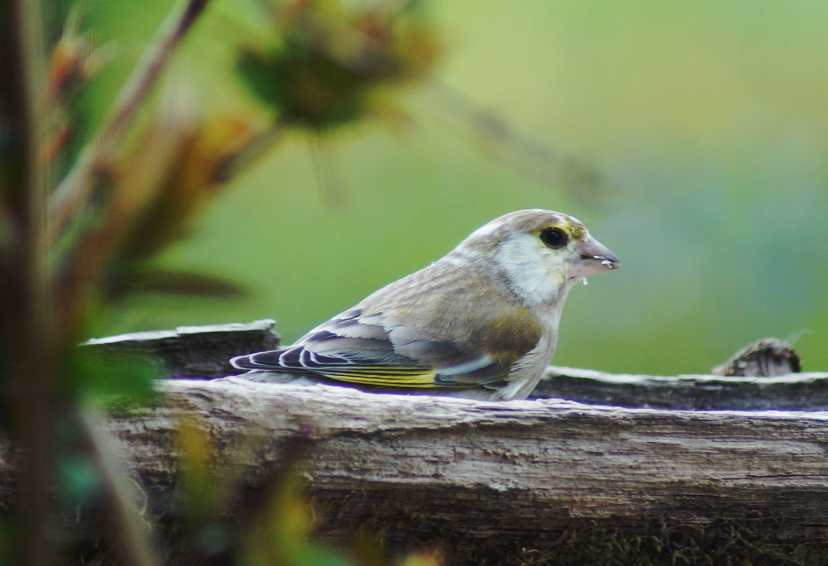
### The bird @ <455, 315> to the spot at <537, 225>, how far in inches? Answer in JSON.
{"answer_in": 1.9}

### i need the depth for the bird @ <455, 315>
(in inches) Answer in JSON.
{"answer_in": 13.1}

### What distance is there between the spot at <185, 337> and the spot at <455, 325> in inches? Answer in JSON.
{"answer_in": 3.3}

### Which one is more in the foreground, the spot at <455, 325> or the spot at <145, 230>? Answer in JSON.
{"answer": "spot at <145, 230>"}

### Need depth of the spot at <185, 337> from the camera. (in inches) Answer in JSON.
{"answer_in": 12.6}

